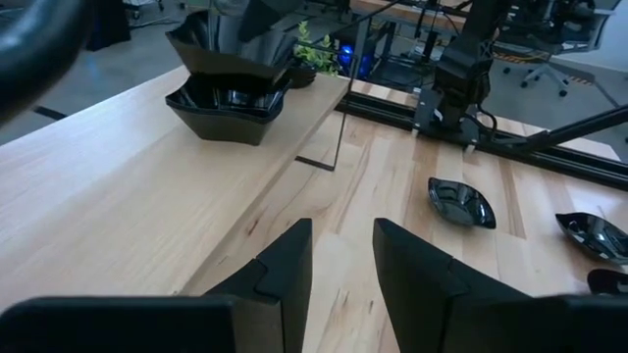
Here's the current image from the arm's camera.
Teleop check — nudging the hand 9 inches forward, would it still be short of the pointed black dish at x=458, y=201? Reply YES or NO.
YES

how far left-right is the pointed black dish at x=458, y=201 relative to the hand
right 7 inches

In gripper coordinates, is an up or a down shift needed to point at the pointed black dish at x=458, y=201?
down

